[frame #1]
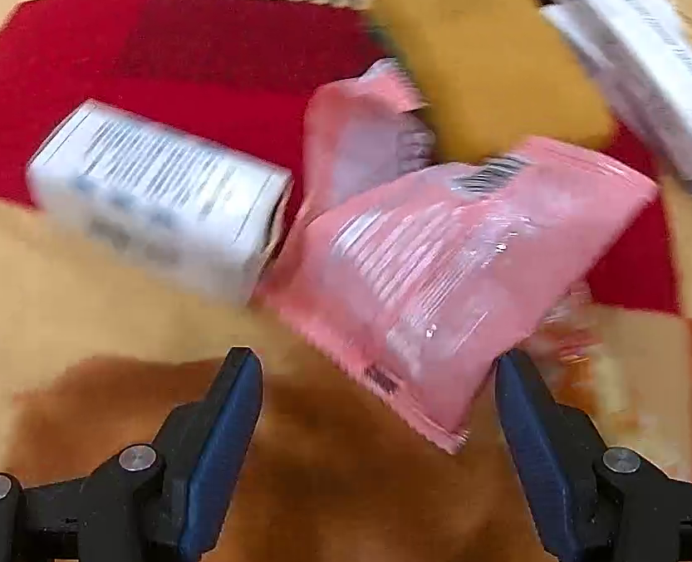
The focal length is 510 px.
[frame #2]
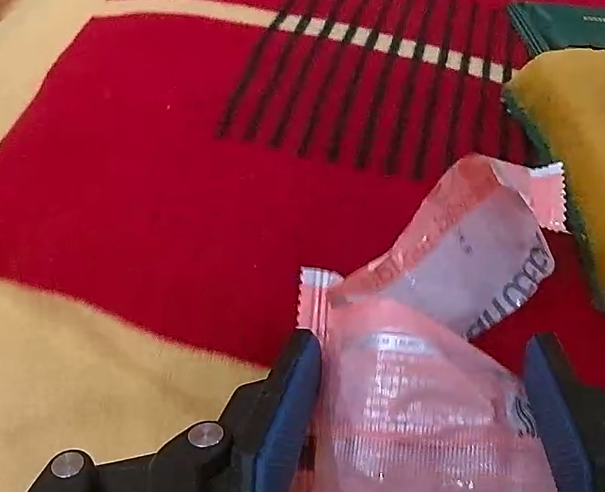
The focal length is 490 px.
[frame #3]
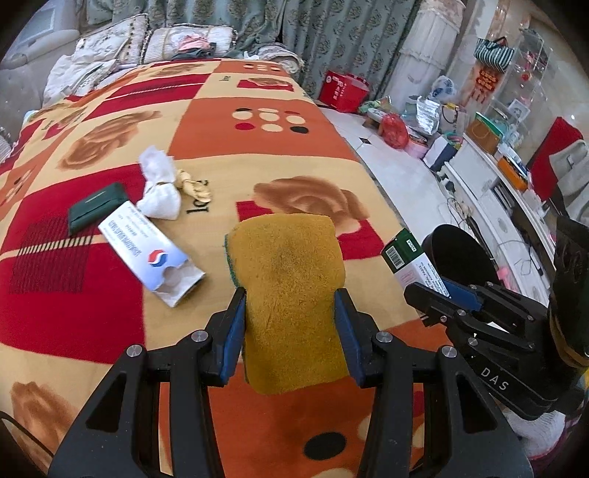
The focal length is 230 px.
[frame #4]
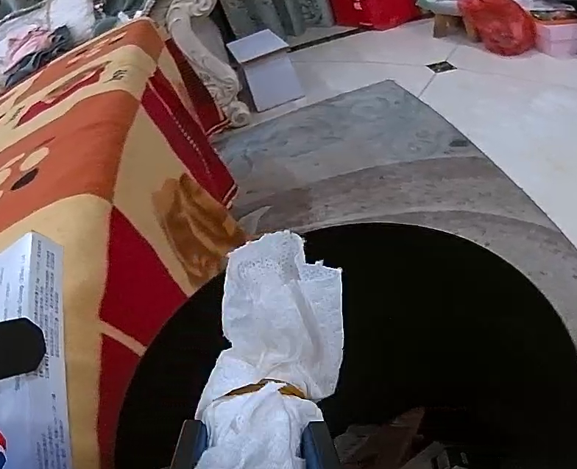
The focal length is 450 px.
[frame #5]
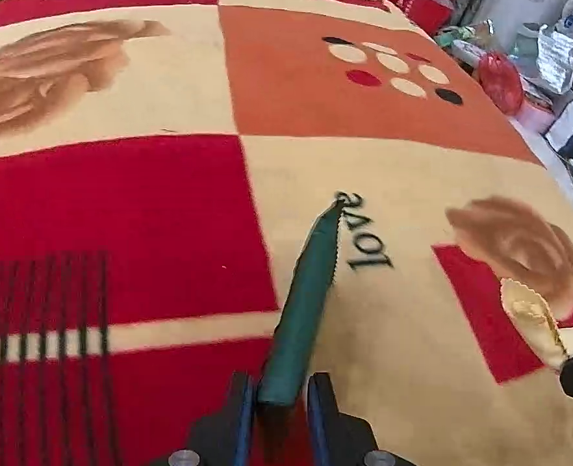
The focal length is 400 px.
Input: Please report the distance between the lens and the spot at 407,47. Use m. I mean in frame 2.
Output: 0.182
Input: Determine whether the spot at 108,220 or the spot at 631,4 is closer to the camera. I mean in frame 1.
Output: spot at 108,220
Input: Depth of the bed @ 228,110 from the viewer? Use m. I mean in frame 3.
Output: 0.390
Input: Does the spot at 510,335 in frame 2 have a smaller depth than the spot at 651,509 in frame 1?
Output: nope
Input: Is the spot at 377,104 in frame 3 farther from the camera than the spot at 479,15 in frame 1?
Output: yep
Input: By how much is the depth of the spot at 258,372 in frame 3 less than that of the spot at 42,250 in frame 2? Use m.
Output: 0.043
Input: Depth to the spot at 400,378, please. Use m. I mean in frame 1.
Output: 0.125
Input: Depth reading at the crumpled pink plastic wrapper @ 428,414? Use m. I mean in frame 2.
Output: 0.105
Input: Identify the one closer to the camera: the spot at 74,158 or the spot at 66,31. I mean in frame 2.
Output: spot at 74,158
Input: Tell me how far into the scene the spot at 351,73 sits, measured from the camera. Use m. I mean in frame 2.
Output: 0.173
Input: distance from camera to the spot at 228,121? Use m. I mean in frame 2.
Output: 0.162
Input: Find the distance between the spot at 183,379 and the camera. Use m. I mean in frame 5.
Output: 0.145
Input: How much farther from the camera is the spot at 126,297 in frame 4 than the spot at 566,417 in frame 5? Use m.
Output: 0.129
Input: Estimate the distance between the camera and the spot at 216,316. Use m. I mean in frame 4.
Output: 0.239
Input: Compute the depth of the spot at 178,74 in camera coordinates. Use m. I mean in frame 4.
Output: 0.887
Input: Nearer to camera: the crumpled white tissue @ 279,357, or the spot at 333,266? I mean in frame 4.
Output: crumpled white tissue @ 279,357
